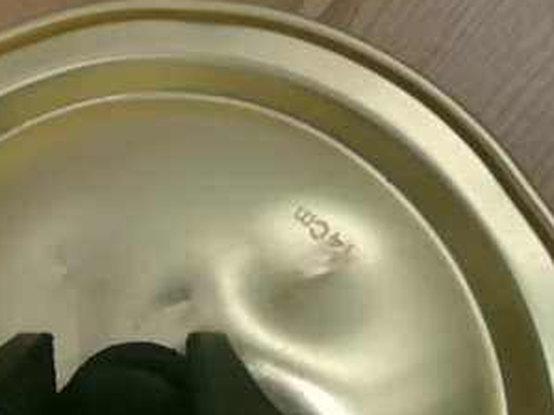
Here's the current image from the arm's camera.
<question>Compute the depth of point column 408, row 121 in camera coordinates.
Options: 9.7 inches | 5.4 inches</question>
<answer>5.4 inches</answer>
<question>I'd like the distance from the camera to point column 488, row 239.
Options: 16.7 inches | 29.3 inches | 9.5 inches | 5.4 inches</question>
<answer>5.4 inches</answer>
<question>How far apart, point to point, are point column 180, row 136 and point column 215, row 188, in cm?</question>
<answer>1.3 centimetres.</answer>
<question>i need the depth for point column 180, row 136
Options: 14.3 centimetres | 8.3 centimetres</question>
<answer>14.3 centimetres</answer>
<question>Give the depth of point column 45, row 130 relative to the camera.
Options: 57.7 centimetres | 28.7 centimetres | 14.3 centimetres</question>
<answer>14.3 centimetres</answer>
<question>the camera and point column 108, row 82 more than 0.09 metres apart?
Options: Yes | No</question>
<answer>Yes</answer>
